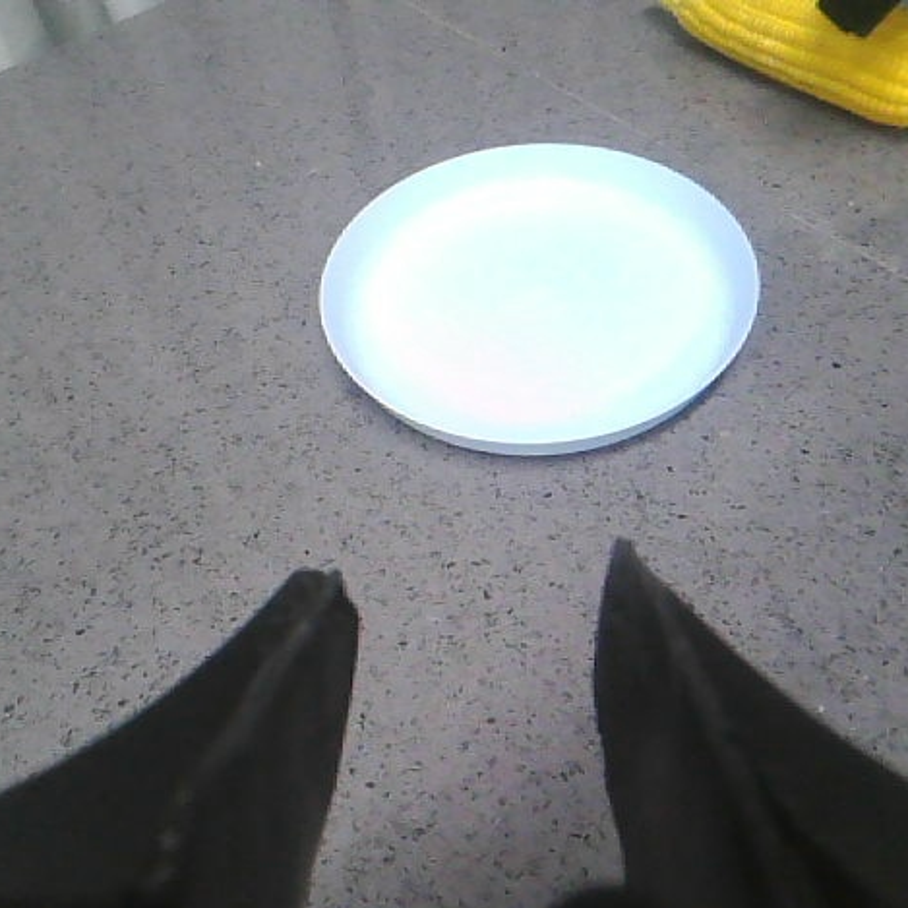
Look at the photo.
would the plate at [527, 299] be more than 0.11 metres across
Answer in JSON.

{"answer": true}

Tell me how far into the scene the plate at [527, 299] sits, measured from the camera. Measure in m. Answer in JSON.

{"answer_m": 0.416}

